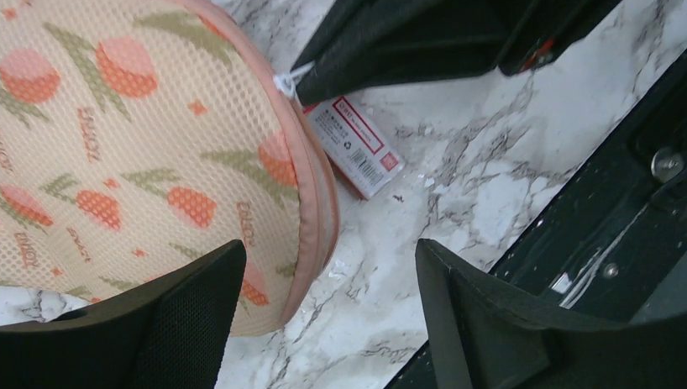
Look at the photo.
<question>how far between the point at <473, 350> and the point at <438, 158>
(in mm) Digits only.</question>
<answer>196</answer>
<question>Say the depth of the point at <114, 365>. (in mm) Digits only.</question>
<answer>64</answer>
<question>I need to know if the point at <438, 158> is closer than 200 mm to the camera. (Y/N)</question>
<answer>N.</answer>
